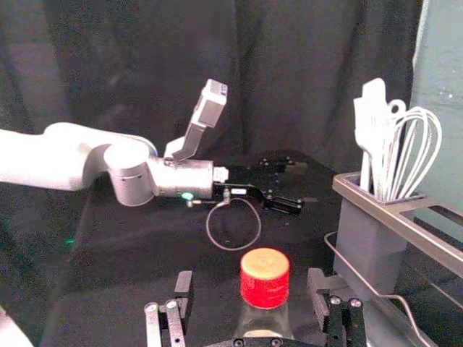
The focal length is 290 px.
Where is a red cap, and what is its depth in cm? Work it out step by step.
Pixel: (264, 285)
Edge pixels: (264, 248), (264, 308)
Apparent span = 308 - 248 = 60 px
Real span ≈ 3.5 cm
Distance = focal length × real span / apparent span = 290 × 3.5 / 60 = 16.9 cm
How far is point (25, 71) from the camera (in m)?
0.665
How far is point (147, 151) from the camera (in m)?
0.407
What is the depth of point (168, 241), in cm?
47.9
